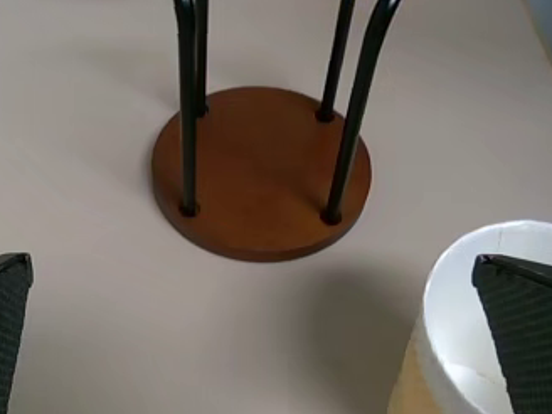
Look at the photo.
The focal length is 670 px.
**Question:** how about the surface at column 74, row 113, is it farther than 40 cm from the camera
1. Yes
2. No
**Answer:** 2.

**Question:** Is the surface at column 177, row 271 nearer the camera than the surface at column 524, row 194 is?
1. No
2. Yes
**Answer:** 2.

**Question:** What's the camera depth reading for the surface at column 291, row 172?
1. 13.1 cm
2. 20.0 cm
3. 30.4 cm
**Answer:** 3.

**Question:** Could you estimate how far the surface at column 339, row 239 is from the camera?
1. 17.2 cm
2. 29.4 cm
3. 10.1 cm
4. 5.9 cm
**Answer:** 2.

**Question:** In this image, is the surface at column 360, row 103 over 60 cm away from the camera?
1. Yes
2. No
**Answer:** 2.

